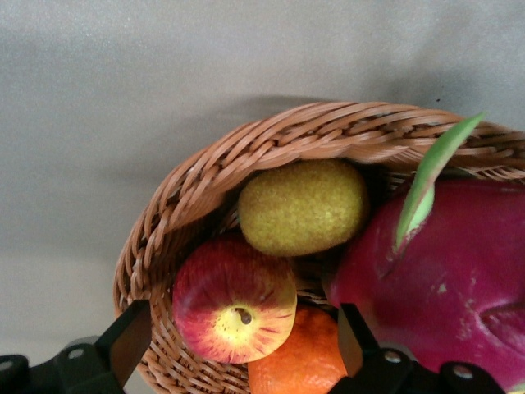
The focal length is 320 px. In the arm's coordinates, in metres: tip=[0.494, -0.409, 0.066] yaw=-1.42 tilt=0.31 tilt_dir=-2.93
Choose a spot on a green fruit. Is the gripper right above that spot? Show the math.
Green fruit: pixel (301, 208)
Going straight down, the gripper lands at: (245, 319)
Gap right in the picture ≈ 0.028 m
Gap up in the picture ≈ 0.062 m
Picture right, in the arm's axes = (cos(yaw), sin(yaw)) = (cos(-1.42), sin(-1.42)) = (0.150, -0.989)
Picture up, in the arm's axes = (-sin(yaw), cos(yaw)) = (0.989, 0.150)
Move = gap right · picture right + gap up · picture up = 0.028 · (0.150, -0.989) + 0.062 · (0.989, 0.150) = (0.066, -0.018) m
New position = tip + move = (0.494, -0.409) + (0.066, -0.018) = (0.560, -0.427) m
Distance to move = √(0.066² + (-0.018)²) = 0.068 m
Lined up (within 0.02 m)? 0.068 ≥ 0.02, so no
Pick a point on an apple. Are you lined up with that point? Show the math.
Apple: pixel (234, 291)
Going straight down, the gripper lands at: (245, 319)
Gap right in the picture ≈ -0.005 m
Gap up in the picture ≈ 0.017 m
Picture right, in the arm's axes = (cos(yaw), sin(yaw)) = (cos(-1.42), sin(-1.42)) = (0.150, -0.989)
Picture up, in the arm's axes = (-sin(yaw), cos(yaw)) = (0.989, 0.150)
Move = gap right · picture right + gap up · picture up = -0.005 · (0.150, -0.989) + 0.017 · (0.989, 0.150) = (0.016, 0.007) m
New position = tip + move = (0.494, -0.409) + (0.016, 0.007) = (0.510, -0.402) m
Distance to move = √(0.016² + 0.007²) = 0.017 m
Lined up (within 0.02 m)? 0.017 < 0.02, so yes
